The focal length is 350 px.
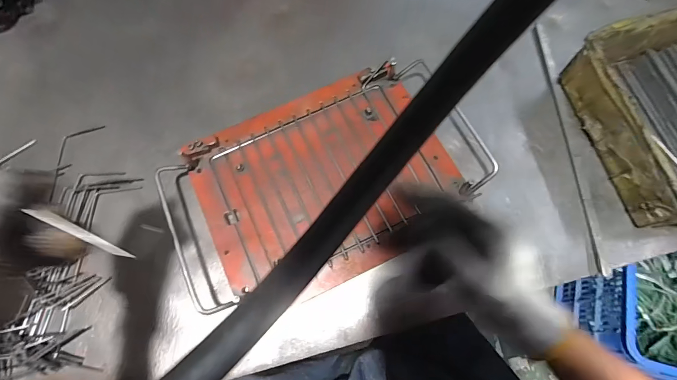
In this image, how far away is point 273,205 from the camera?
418 millimetres

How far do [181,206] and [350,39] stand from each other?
1.115 feet

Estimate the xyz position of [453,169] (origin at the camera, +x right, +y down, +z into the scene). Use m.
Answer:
(0.141, -0.026, 0.424)

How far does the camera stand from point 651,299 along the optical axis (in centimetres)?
92.4

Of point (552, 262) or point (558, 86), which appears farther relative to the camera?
point (558, 86)

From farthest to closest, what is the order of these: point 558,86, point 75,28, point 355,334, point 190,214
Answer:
1. point 75,28
2. point 558,86
3. point 190,214
4. point 355,334

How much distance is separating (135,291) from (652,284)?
121.5 cm

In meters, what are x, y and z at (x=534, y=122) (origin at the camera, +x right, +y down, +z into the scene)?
(0.263, -0.091, 0.463)

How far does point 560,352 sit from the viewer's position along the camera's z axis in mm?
253

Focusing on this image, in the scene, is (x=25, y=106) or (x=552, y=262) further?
(x=25, y=106)

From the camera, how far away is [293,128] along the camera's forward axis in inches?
17.80

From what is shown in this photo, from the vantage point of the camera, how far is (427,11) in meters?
0.525

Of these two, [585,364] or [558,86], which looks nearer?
[585,364]

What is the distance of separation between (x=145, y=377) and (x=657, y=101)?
69.6 centimetres

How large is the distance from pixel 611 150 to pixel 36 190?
57.0 centimetres

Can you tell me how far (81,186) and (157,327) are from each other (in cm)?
20.6

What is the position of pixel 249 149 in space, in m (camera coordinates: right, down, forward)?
(-0.114, -0.052, 0.443)

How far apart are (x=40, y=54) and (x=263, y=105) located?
35.9cm

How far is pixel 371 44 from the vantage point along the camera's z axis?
517 millimetres

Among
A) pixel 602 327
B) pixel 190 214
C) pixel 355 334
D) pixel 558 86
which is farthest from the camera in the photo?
pixel 602 327

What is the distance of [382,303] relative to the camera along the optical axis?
1.296 ft

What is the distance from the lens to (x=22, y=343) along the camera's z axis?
0.373 m

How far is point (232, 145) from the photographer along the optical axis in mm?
444
